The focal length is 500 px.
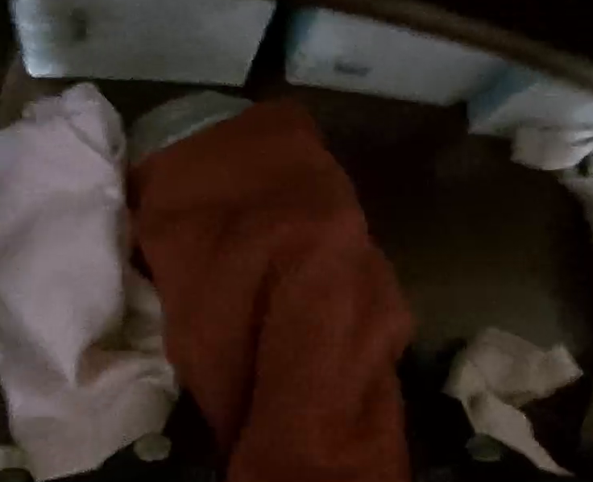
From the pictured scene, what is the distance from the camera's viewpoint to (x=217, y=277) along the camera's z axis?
0.110m

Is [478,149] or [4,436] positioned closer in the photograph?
[4,436]

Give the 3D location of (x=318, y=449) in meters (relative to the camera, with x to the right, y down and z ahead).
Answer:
(0.004, 0.039, 0.086)

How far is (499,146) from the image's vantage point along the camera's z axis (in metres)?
0.226

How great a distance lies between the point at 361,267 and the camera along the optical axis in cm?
11.1

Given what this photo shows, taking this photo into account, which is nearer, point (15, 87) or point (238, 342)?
point (238, 342)

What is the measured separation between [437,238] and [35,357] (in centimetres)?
15.4

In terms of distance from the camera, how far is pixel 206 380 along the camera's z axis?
100 millimetres

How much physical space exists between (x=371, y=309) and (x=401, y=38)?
0.114 metres

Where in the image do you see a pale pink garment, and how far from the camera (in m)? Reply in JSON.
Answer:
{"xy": [51, 277], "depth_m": 0.112}

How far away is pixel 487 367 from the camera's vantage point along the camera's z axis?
0.555 ft

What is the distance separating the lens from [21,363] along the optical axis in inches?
4.34

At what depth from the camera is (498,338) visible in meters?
0.178

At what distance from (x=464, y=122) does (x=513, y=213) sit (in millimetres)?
50

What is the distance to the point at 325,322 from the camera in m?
0.100

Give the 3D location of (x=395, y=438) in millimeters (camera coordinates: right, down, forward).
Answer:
(19, 38, 89)

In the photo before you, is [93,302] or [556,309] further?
[556,309]

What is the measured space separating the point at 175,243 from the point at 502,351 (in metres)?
0.128
